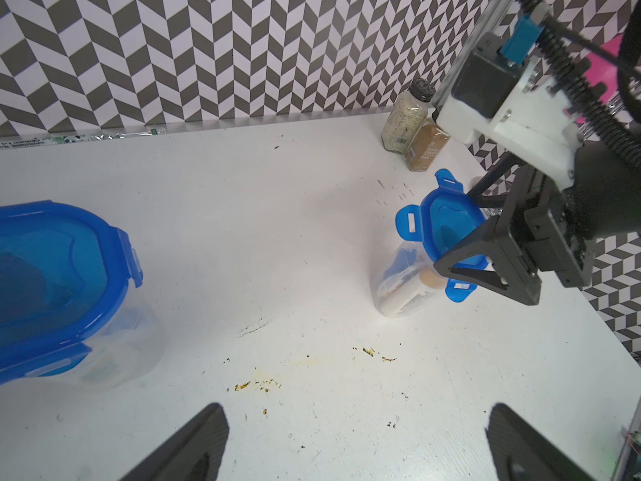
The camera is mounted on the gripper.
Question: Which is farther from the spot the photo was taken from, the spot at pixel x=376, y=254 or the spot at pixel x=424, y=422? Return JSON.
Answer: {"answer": "spot at pixel x=376, y=254"}

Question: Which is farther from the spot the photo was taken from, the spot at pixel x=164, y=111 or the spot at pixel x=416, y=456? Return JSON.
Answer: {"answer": "spot at pixel x=164, y=111"}

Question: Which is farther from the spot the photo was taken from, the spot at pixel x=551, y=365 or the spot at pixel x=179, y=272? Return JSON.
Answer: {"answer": "spot at pixel x=551, y=365"}

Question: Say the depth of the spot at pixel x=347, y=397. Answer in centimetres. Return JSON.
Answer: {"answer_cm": 29.2}

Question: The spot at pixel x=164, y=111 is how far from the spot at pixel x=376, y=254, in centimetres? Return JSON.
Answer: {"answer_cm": 35.9}

